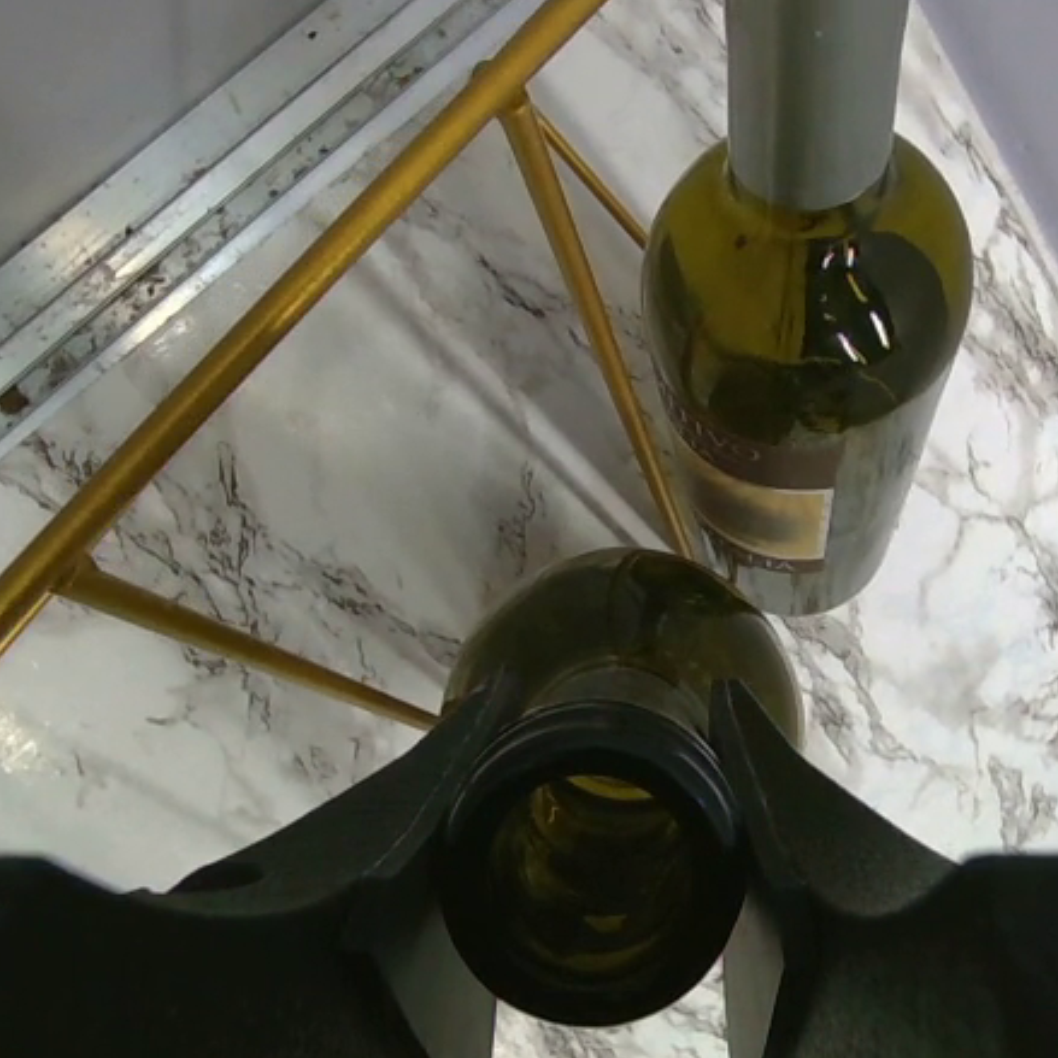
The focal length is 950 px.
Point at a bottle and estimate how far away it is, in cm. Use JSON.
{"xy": [808, 254], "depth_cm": 17.8}
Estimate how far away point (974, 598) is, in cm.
46.6
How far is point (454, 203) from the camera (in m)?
0.32
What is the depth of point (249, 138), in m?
0.31
